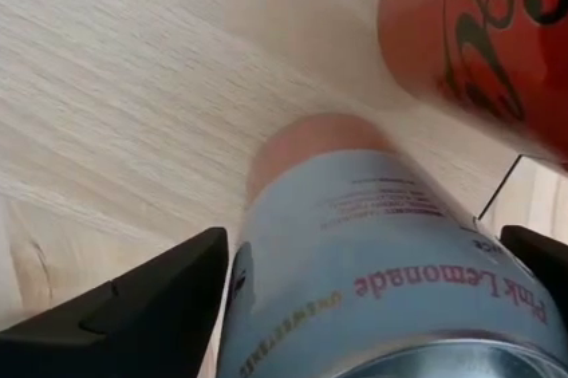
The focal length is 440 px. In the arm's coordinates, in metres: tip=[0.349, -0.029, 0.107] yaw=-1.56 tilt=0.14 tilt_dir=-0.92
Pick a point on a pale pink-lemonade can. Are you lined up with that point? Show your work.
Pale pink-lemonade can: at (398, 286)
Spot straight below the gripper: (369, 241)
Error right in the picture ≈ -0.003 m
Error up in the picture ≈ 0.010 m, ignoring height (the point only appears below the landing spot because of the viewpoint)
Picture right, in the arm's axes = (cos(yaw), sin(yaw)) = (cos(-1.56), sin(-1.56)) = (0.011, -1.000)
Picture up, in the arm's axes = (-sin(yaw), cos(yaw)) = (1.000, 0.011)
Move = error right · picture right + error up · picture up = -0.003 · (0.011, -1.000) + 0.010 · (1.000, 0.011) = (0.010, 0.003) m
New position = tip + move = (0.349, -0.029) + (0.010, 0.003) = (0.359, -0.026) m
Length of the move = √(0.010² + 0.003²) = 0.010 m
Lined up (within 0.02 m)? 0.010 < 0.02, so yes
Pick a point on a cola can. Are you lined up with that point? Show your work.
Cola can: at (545, 44)
Spot straight below the gripper: (369, 241)
Error right in the picture ≈ 0.020 m
Error up in the picture ≈ 0.047 m
Picture right, in the arm's axes = (cos(yaw), sin(yaw)) = (cos(-1.56), sin(-1.56)) = (0.011, -1.000)
Picture up, in the arm's axes = (-sin(yaw), cos(yaw)) = (1.000, 0.011)
Move = error right · picture right + error up · picture up = 0.020 · (0.011, -1.000) + 0.047 · (1.000, 0.011) = (0.047, -0.019) m
New position = tip + move = (0.349, -0.029) + (0.047, -0.019) = (0.396, -0.048) m
Length of the move = √(0.047² + (-0.019)²) = 0.051 m
Lined up (within 0.02 m)? 0.051 ≥ 0.02, so no
